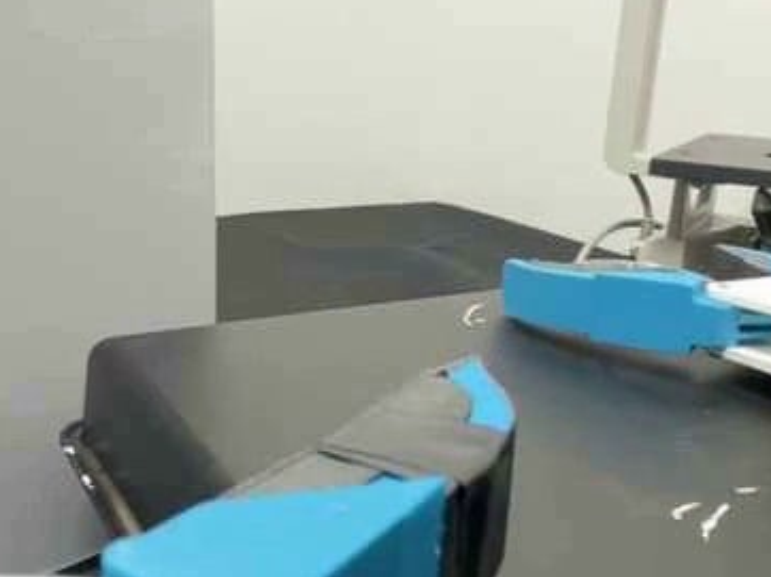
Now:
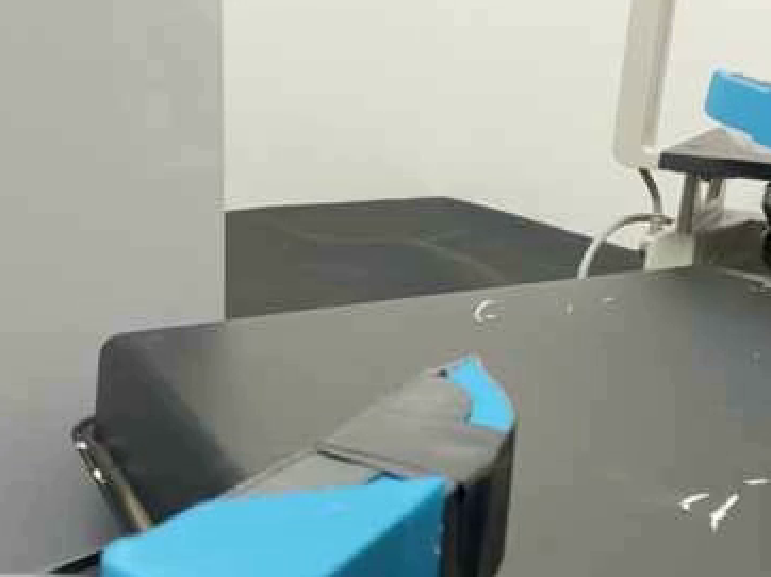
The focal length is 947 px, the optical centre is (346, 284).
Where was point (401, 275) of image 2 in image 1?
[391, 278]
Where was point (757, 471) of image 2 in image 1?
[748, 479]
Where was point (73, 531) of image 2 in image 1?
[62, 535]
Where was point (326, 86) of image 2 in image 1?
[317, 87]
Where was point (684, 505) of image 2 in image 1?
[676, 515]
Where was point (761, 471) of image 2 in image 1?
[752, 479]
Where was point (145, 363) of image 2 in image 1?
[135, 366]
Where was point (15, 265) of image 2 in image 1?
[5, 269]
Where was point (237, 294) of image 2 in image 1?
[228, 298]
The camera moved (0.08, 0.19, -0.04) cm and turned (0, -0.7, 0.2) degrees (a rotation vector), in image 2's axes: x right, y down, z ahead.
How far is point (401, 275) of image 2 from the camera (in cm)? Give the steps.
In image 1: (391, 278)
Lens distortion: small
Without the rotation = (391, 278) rotated by (0, 0.7, -0.2) degrees = (403, 278)
Parallax in y = 278 − 275 = 3 px, too small to triangulate
Depth ≈ 71.9 cm
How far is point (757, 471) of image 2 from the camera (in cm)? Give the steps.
In image 1: (748, 479)
Lens distortion: small
Without the rotation = (748, 479) rotated by (0, 0.7, -0.2) degrees = (762, 479)
Parallax in y = 479 − 471 = 8 px, too small to triangulate
Depth ≈ 24.3 cm
